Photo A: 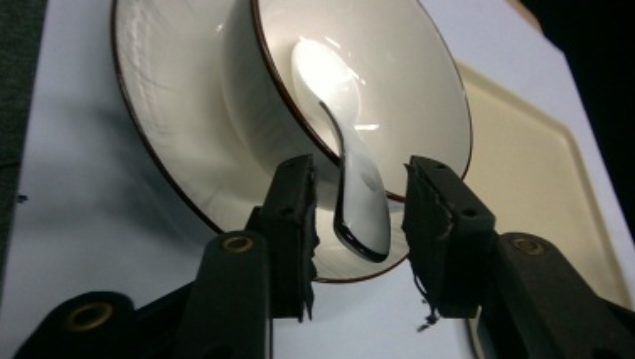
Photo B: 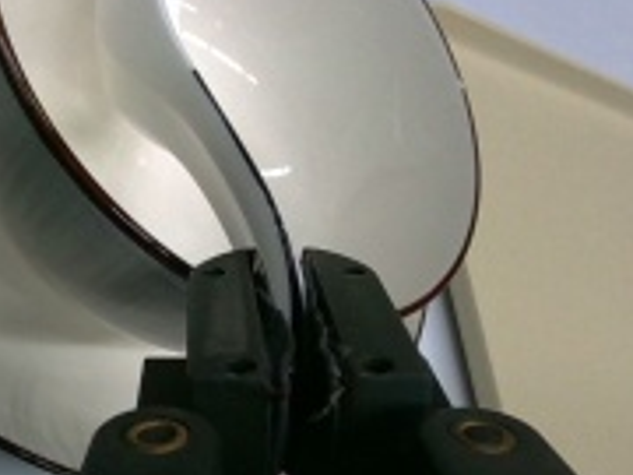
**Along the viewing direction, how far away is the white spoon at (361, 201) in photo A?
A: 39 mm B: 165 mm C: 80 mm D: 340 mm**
C

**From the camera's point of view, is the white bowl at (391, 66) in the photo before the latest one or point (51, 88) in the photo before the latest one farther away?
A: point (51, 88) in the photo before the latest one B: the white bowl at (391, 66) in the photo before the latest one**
B

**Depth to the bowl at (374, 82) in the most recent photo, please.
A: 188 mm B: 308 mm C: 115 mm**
A

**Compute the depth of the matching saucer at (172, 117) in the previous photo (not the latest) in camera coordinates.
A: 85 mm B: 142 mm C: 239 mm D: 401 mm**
B

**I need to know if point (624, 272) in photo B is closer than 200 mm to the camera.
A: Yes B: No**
B

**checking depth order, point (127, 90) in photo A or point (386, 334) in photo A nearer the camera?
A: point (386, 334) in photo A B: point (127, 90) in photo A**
B

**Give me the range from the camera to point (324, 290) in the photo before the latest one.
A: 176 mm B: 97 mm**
A

